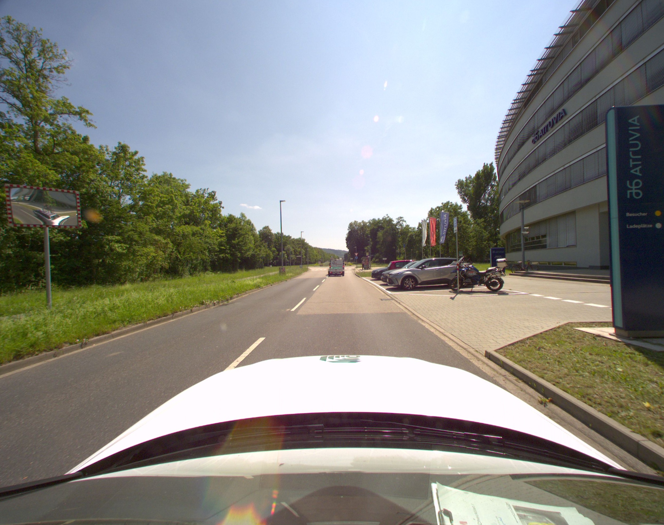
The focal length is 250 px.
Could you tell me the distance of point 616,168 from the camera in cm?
418

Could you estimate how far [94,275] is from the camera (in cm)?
2040

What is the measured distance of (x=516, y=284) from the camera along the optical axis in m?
12.6

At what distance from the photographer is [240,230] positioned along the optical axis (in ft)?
132

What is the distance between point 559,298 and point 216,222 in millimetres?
43556

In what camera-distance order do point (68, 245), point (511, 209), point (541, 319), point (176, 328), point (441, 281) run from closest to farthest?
point (541, 319)
point (176, 328)
point (441, 281)
point (68, 245)
point (511, 209)

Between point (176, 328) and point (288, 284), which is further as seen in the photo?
point (288, 284)

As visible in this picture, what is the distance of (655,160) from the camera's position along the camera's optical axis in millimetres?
4116

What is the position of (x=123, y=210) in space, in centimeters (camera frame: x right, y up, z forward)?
(-1593, 372, 1859)

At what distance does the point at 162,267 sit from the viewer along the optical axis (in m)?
24.1

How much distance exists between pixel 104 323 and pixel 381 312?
7.11m

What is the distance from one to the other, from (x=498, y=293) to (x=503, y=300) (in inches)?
66.9

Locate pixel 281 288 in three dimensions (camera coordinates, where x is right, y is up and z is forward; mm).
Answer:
(-3551, -1769, 16061)

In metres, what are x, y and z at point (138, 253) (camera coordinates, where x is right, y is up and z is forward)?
(-16.84, 0.67, 21.16)

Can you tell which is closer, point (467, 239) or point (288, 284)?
point (288, 284)

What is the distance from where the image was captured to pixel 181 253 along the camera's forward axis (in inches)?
1062

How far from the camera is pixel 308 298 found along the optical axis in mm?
11143

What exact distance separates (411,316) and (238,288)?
10.1 meters

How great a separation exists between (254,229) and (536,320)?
5112 cm

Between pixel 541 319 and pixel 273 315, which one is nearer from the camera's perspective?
pixel 541 319

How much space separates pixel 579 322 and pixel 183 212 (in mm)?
35272

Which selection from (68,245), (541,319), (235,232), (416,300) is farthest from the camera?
(235,232)

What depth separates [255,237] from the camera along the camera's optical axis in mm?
50548
